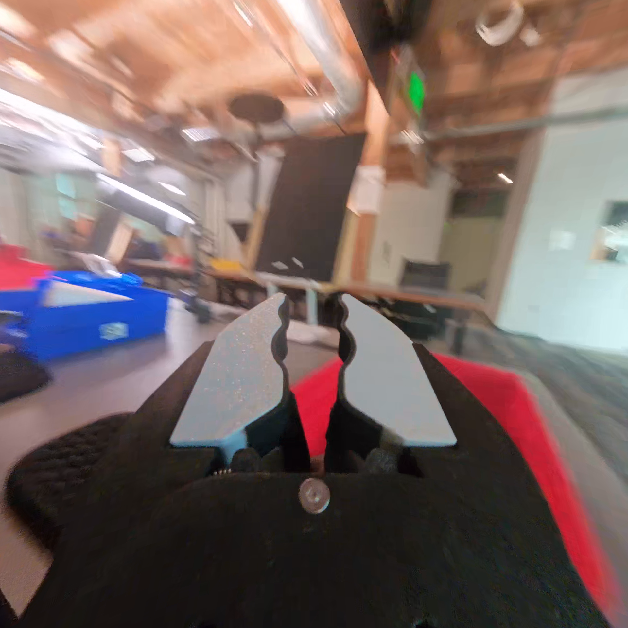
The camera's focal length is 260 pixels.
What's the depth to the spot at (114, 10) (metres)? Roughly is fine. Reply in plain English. The spot at (114, 10) sits about 2.49 m away.
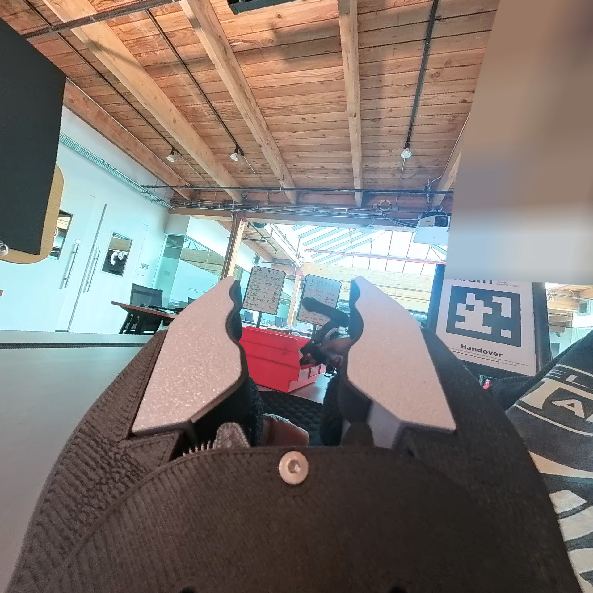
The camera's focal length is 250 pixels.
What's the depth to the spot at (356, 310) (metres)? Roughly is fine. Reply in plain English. The spot at (356, 310) sits about 0.10 m away.
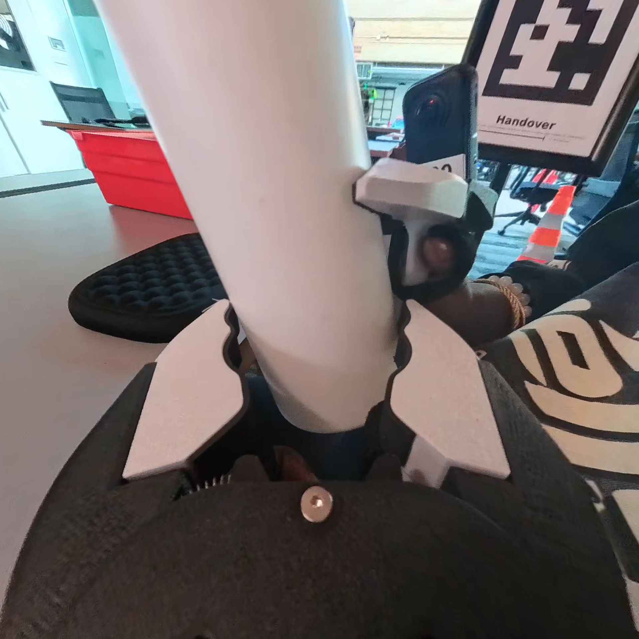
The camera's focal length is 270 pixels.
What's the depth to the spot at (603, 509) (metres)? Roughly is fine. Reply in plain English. The spot at (603, 509) sits about 0.11 m away.
